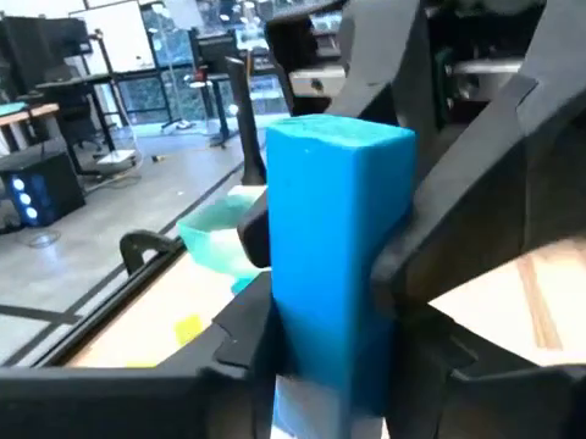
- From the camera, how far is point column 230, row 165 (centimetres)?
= 384.9
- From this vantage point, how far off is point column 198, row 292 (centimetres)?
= 52.5
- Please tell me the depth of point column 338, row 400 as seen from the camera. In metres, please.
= 0.078
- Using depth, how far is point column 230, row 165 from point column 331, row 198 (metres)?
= 3.871
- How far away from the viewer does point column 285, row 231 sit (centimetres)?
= 7.6
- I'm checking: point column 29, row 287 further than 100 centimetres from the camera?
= Yes
